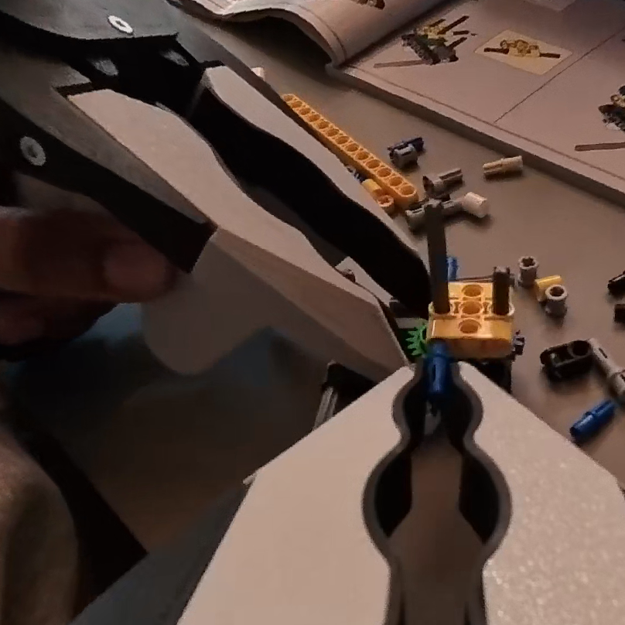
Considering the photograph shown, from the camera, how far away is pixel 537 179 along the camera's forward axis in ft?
0.82

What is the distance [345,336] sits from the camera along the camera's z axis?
162 millimetres

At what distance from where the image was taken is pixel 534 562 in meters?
0.07

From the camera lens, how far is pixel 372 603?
0.07m

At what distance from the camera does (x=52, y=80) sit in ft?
0.53

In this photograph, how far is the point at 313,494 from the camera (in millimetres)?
91

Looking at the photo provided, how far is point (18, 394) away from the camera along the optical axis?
0.785 ft

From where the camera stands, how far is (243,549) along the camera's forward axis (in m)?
0.08

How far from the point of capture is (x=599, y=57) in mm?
291
